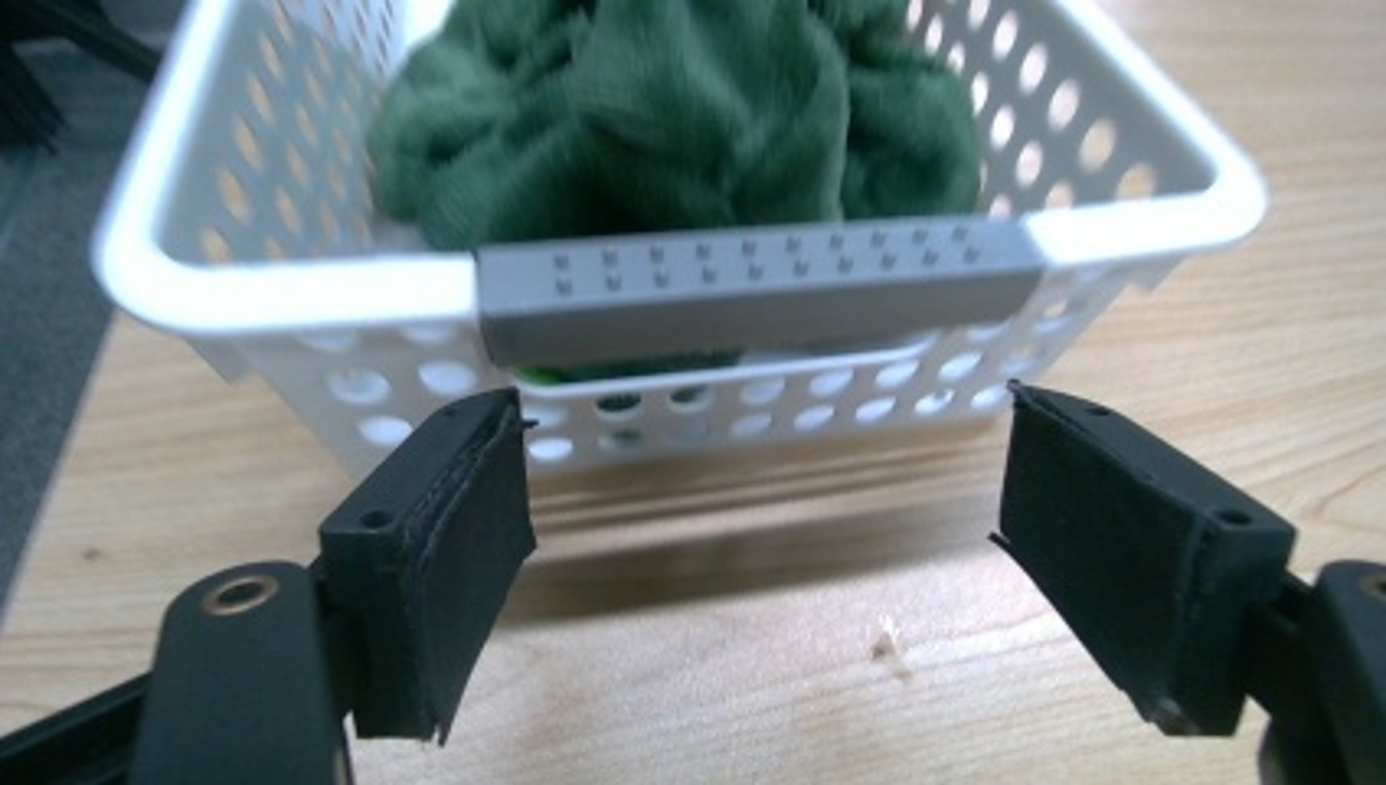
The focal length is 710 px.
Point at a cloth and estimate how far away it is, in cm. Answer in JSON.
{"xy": [655, 112], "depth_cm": 11.9}
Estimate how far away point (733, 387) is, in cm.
13.9
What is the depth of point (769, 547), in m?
0.155
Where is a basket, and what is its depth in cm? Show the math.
Position in the image: (760, 296)
Opposite edges: (96, 237), (1240, 237)
Apparent span = 1240 - 96 = 1144 px
Real span ≈ 16.4 cm
Distance = focal length × real span / apparent span = 710 × 16.4 / 1144 = 10.2 cm
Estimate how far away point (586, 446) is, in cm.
15.1
